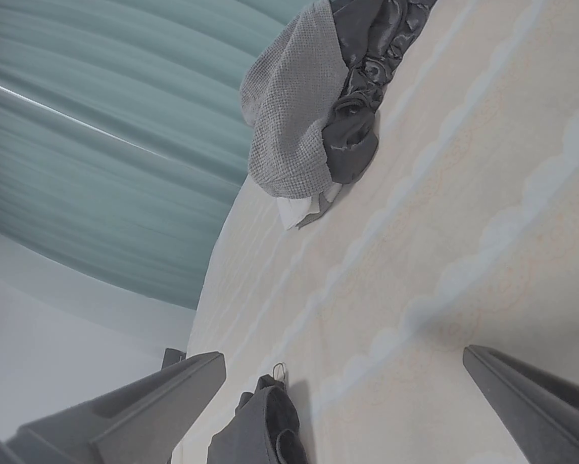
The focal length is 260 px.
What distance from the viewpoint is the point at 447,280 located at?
107 mm

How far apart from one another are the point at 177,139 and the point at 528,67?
1.733 meters

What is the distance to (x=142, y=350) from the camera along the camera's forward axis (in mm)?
2372

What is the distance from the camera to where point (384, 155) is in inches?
7.66

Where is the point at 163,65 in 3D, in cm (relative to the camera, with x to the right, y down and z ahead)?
(-72.0, -88.6, 123.9)

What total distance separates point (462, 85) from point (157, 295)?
2.902 metres

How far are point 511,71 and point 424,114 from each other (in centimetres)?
6.9

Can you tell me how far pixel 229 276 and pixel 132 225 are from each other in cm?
166.7

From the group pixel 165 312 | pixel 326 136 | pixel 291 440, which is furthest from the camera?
pixel 165 312

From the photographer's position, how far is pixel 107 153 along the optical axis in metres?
1.571

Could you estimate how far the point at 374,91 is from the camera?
23.2 centimetres

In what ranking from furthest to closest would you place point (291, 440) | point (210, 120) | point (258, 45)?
point (210, 120) → point (258, 45) → point (291, 440)

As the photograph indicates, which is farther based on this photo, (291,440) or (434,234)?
(291,440)

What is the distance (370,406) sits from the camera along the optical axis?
0.405ft

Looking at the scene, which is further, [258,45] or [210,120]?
[210,120]

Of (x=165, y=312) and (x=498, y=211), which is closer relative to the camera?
(x=498, y=211)

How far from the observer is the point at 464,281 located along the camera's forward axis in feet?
0.322

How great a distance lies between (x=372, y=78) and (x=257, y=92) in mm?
130

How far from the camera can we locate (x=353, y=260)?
18.8 centimetres

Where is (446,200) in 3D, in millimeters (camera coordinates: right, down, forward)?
(82, -16, 121)

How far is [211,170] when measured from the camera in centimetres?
167.7

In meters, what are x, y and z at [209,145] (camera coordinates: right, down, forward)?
(-0.500, -0.519, 1.569)

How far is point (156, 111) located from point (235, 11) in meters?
0.709
